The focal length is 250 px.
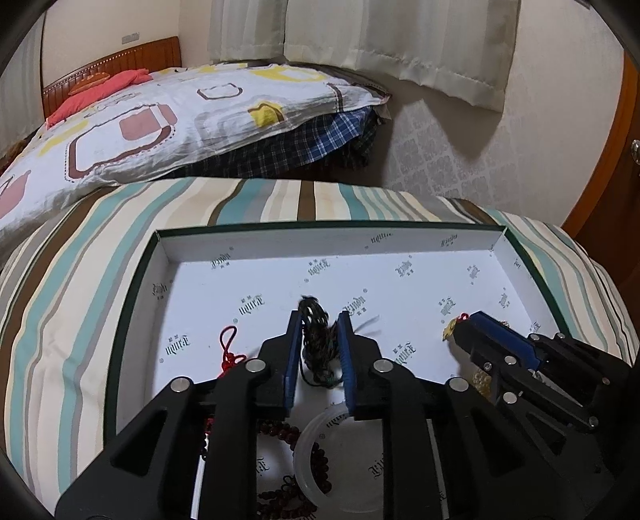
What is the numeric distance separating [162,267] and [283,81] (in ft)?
2.156

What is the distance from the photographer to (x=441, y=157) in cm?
69.8

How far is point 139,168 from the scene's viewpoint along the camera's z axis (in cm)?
32.7

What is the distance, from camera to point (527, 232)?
0.991 feet

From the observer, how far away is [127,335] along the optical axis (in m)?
0.107

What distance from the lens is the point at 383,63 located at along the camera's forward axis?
553mm

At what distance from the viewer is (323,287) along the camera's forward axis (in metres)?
0.178

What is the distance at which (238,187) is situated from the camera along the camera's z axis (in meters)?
0.288

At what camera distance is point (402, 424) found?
52 millimetres

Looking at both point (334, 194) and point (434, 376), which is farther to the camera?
point (334, 194)

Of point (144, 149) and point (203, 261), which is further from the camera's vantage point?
point (144, 149)

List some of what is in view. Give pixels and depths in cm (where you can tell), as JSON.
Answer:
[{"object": "dark braided bracelet", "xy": [317, 343]}, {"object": "wooden door", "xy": [616, 159]}, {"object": "red knotted cord", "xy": [228, 356]}, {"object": "white bangle", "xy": [340, 459]}, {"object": "white-lined box tray", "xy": [400, 239], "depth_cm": 19.8}, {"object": "patterned quilt", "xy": [159, 119], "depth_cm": 38.4}]

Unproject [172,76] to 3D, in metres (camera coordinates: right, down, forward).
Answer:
(-0.850, -1.043, 0.930)

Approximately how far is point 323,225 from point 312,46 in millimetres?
897

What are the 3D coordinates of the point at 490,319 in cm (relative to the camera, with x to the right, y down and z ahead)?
(10.6, 3.8, 12.4)

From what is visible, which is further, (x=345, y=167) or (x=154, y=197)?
(x=345, y=167)

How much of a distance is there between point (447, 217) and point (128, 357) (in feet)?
1.104

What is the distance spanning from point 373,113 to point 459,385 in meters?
0.859
